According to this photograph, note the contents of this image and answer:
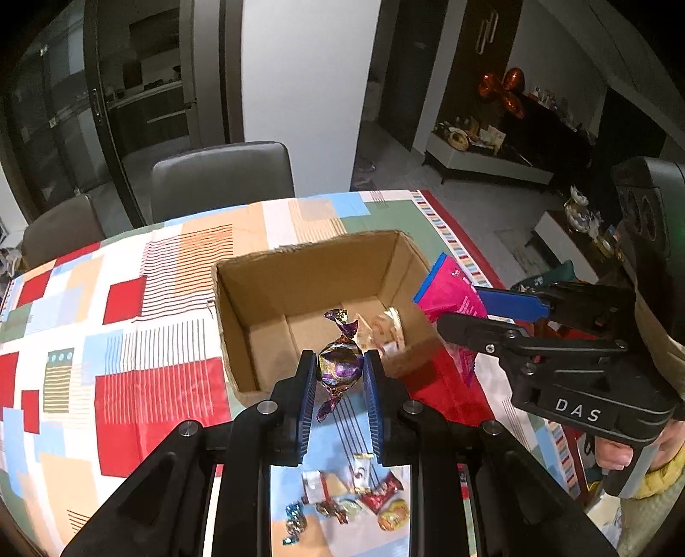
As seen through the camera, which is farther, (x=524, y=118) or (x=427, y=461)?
(x=524, y=118)

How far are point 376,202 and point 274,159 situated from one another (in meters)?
0.27

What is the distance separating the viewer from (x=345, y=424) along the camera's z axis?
0.32 m

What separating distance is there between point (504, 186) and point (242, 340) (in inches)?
125.97

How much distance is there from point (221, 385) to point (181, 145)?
120.62 inches

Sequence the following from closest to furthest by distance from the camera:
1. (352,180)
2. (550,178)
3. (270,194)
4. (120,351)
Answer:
(120,351)
(270,194)
(352,180)
(550,178)

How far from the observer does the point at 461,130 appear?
5.941 feet

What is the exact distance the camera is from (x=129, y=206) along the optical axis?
3.740ft

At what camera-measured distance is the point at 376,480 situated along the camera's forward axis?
275 mm

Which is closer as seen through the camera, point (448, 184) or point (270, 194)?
point (270, 194)

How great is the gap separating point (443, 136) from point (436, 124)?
0.21m

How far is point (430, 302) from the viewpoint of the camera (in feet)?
0.48

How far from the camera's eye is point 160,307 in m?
0.38

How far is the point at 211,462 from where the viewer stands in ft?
0.20

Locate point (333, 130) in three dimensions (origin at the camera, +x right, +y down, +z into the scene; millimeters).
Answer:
(-32, -830, 1179)

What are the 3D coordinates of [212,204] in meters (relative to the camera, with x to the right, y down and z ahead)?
(-0.315, -0.215, 0.573)

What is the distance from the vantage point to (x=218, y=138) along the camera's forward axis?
1.12 meters

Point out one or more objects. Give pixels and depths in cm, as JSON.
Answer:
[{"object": "loose sweets", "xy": [351, 506], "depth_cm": 24.4}, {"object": "open cardboard box", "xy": [317, 274], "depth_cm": 33.4}, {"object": "purple foil candy", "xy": [341, 364], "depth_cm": 11.3}]
